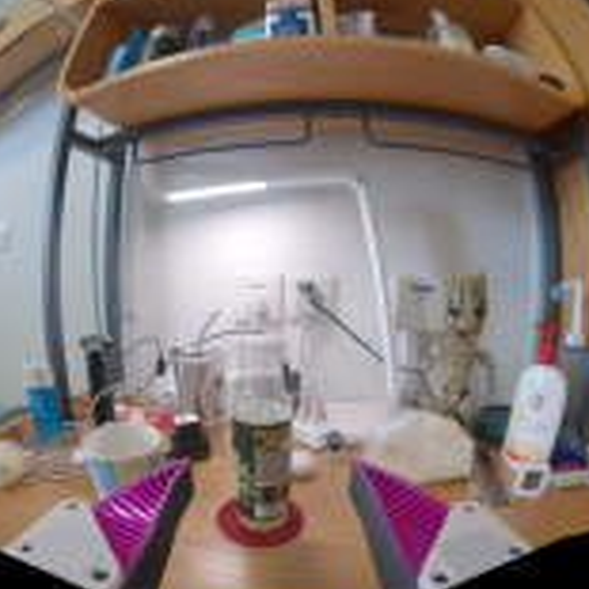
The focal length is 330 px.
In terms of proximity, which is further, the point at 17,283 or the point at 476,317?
the point at 17,283

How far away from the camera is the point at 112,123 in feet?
1.477

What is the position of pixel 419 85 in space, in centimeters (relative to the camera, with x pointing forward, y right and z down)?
(37.5, 18.3, -30.3)

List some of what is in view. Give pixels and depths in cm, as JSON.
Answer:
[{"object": "red cap", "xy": [549, 351], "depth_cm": 31.8}, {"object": "dark label", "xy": [256, 435], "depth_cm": 21.9}, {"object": "round red coaster", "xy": [264, 537], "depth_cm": 24.7}]

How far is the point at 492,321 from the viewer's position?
554mm

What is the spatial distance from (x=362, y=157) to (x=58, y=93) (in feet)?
1.760

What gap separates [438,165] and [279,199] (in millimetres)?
312

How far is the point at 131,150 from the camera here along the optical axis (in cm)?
60.9

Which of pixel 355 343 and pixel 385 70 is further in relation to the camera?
pixel 355 343

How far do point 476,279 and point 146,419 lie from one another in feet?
1.839

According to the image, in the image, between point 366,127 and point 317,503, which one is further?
point 366,127

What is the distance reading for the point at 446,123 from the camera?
428 mm

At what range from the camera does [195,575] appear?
189 millimetres

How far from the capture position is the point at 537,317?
531 millimetres

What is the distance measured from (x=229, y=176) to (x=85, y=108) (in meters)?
0.304

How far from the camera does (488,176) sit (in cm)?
54.3

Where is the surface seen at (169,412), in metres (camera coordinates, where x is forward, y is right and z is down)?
(0.527, -0.219, 0.204)

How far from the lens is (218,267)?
60.4 cm
